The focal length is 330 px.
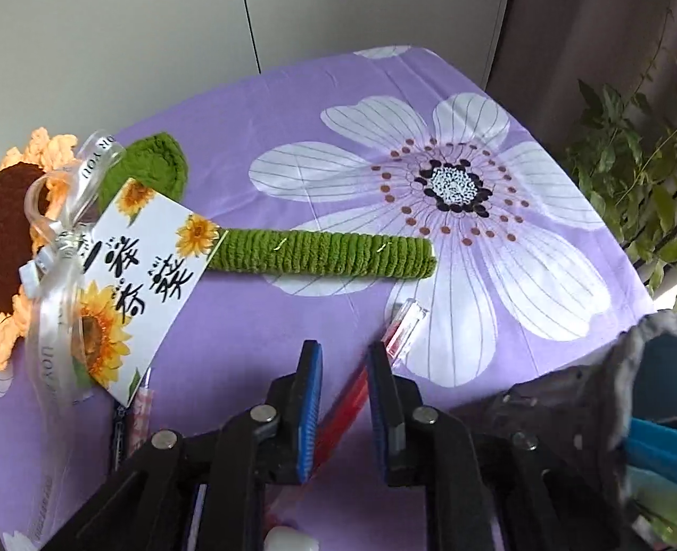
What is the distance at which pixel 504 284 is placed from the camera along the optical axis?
0.171 meters

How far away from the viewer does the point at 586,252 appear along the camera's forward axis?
0.176 m

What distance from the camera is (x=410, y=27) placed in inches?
18.46

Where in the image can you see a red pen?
(403,332)

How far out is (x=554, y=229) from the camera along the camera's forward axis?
0.185 meters

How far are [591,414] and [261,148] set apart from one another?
0.807ft

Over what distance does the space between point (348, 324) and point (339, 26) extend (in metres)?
0.515

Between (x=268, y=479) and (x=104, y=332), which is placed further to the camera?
(x=104, y=332)

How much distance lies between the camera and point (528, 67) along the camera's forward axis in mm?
545

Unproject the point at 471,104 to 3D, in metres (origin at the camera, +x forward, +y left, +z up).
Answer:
(0.244, -0.117, 0.151)

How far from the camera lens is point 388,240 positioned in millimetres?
163

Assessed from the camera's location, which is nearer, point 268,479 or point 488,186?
point 268,479

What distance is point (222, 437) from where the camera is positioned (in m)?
0.069

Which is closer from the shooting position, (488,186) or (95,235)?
(95,235)

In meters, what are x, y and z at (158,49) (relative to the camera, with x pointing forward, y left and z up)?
(0.343, 0.271, 0.332)

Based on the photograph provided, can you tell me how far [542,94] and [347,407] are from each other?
777 mm

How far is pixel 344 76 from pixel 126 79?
0.360m

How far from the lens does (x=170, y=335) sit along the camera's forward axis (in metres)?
0.166
